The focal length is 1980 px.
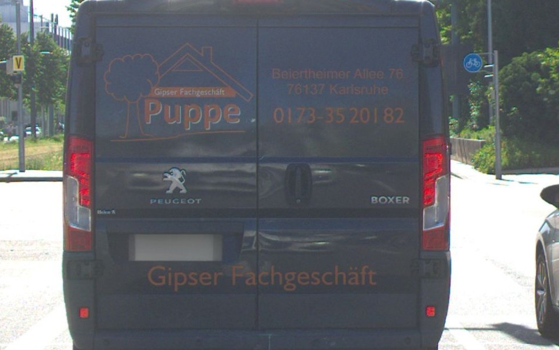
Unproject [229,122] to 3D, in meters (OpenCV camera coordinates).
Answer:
(-0.26, -0.27, 10.19)

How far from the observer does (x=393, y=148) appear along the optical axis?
33.5 feet

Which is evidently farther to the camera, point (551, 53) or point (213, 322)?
point (551, 53)

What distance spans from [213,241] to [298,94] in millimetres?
874

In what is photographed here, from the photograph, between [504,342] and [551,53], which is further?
[551,53]

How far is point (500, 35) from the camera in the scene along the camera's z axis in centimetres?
6602

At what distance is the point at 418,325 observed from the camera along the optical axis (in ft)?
33.4

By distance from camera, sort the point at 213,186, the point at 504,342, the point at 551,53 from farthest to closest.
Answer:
1. the point at 551,53
2. the point at 504,342
3. the point at 213,186

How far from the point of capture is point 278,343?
33.1 feet

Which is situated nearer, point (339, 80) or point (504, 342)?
point (339, 80)

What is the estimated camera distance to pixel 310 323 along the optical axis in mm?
10271

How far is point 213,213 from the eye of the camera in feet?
33.4

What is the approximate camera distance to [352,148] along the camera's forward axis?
10185 mm

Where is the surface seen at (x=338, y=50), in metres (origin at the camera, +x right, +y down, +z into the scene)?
(0.30, -0.63, 10.18)

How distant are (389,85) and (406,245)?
2.72ft

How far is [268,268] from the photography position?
402 inches

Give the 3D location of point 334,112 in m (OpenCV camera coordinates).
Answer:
(0.28, -0.32, 10.19)

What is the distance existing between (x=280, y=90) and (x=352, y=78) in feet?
1.33

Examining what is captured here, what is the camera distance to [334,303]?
10247 mm

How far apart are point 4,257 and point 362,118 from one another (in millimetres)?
12474

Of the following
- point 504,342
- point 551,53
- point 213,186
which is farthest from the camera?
point 551,53

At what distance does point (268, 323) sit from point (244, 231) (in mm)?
490

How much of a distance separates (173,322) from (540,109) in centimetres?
4927
